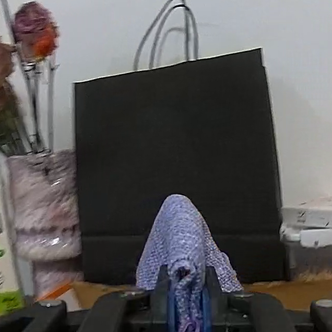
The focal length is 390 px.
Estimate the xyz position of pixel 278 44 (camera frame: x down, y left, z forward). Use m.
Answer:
(-0.166, -0.151, 0.495)

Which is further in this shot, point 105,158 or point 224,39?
point 224,39

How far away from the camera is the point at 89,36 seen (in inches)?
23.29

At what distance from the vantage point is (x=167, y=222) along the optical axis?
13.7 cm

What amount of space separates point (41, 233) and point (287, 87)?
1.245 feet

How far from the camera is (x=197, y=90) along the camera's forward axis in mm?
423

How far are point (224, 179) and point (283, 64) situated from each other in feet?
0.645

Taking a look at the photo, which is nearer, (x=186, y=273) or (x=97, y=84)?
(x=186, y=273)

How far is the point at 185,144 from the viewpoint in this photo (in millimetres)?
431

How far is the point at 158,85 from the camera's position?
17.47 inches

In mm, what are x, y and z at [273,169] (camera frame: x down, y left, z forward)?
(4, -111, 390)

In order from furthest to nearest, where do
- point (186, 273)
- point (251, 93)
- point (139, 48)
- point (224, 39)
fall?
point (139, 48) > point (224, 39) > point (251, 93) > point (186, 273)

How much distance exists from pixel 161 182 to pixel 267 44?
0.790 feet

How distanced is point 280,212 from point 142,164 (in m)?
0.166

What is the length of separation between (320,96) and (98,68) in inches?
13.03

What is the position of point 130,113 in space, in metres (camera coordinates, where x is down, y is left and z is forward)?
(-0.062, 0.042, 0.457)

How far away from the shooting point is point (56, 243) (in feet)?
1.613

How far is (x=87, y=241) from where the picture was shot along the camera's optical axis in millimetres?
481

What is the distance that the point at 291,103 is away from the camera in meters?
0.494

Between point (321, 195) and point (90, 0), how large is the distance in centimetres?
46.4

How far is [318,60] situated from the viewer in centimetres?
47.7

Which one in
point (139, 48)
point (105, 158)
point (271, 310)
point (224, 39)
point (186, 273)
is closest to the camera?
point (271, 310)

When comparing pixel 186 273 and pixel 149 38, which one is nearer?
pixel 186 273
